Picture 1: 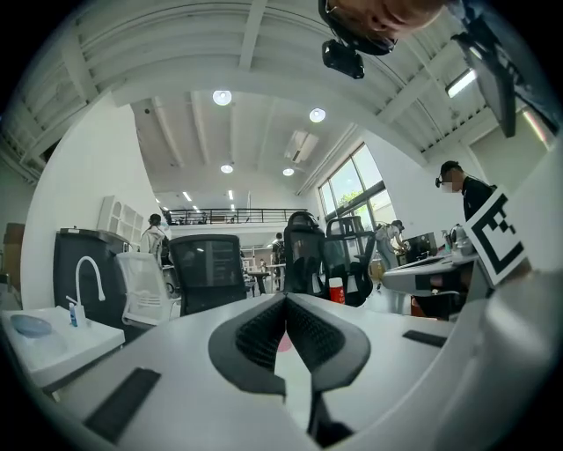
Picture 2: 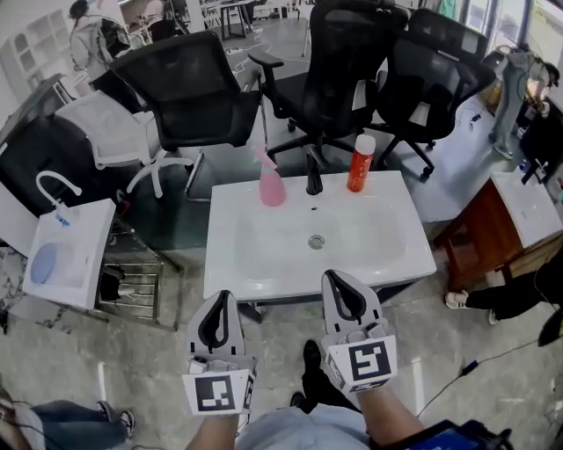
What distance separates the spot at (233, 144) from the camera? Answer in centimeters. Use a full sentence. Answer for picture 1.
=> Measured from the camera, the spot at (233, 144) is 458 cm away.
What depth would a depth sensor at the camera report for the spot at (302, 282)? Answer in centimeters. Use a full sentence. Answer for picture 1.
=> The scene depth at the spot at (302, 282) is 93 cm.
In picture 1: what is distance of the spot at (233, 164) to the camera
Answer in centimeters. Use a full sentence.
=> The spot at (233, 164) lies at roughly 571 cm from the camera.
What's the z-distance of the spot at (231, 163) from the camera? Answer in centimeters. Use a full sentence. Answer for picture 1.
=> From the lens, the spot at (231, 163) is about 554 cm away.
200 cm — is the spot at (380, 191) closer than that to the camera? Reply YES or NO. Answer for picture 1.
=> NO
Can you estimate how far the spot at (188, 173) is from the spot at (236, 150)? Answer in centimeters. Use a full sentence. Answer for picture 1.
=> The spot at (188, 173) lies at a distance from the spot at (236, 150) of about 255 cm.
